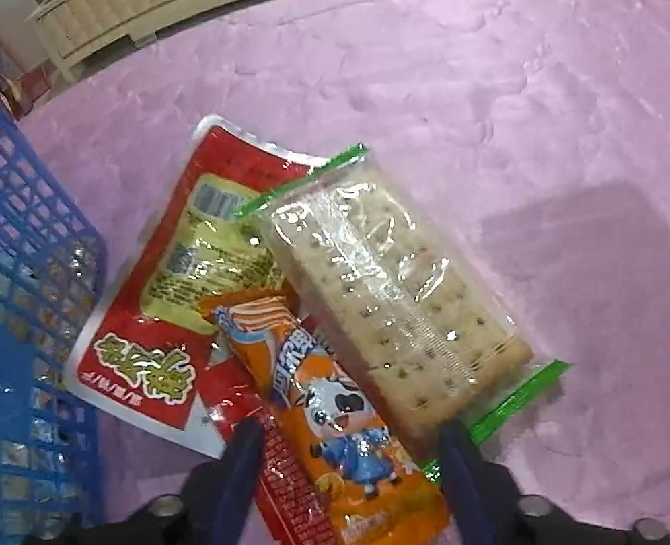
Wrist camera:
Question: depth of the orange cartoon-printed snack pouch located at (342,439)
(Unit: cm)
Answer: 10.4

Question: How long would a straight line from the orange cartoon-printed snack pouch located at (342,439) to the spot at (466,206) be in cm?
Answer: 11.5

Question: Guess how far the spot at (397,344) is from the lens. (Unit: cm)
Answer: 13.1

